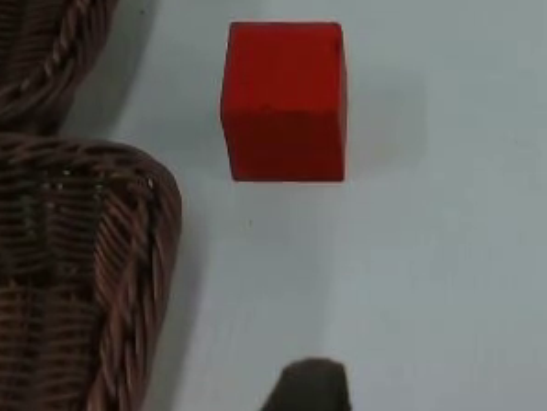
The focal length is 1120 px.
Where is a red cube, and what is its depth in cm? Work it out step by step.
Pixel: (285, 99)
Edges: (283, 22), (283, 180)
Apparent size = 180 - 22 = 158 px
Physical size ≈ 6.7 cm
Depth = focal length · physical size / apparent size = 1120 · 6.7 / 158 = 47.5 cm
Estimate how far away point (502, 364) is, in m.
0.426
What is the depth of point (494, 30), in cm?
54.1
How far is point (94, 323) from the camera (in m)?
0.419
